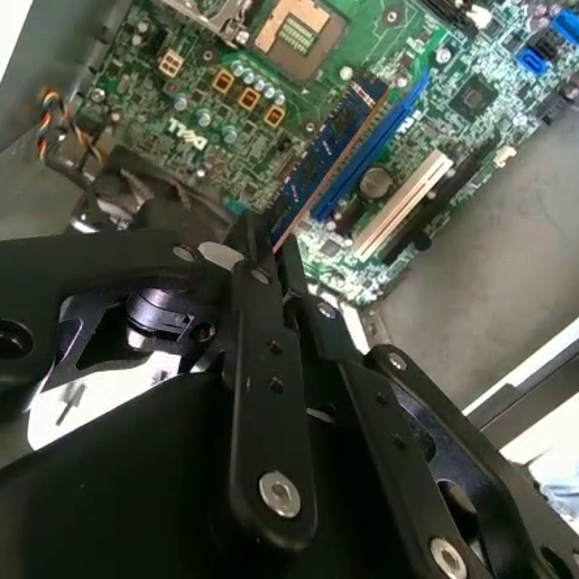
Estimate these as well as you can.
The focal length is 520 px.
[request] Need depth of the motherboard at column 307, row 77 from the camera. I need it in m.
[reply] It's roughly 0.304m from the lens.
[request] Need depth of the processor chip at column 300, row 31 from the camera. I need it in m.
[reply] It's roughly 0.292m from the lens.
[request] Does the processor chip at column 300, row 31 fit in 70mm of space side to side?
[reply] Yes
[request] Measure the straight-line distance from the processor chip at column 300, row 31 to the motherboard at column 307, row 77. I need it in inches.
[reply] Close to 1.0in.
